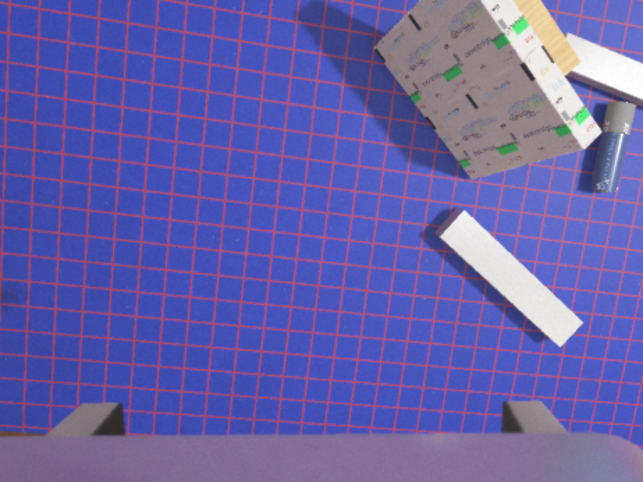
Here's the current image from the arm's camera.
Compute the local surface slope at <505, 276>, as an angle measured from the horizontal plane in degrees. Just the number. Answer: 0
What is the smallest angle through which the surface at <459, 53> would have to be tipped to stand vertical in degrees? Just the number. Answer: 18
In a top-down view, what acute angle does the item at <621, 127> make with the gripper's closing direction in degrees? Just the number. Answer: 82
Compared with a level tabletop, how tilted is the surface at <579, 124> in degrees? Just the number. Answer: 17
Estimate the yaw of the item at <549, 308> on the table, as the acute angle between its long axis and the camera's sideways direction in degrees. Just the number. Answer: 41
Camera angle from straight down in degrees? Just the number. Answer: 9
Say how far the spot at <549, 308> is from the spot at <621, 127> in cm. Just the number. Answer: 15
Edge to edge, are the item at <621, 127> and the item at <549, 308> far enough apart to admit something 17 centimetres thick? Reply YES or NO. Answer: NO
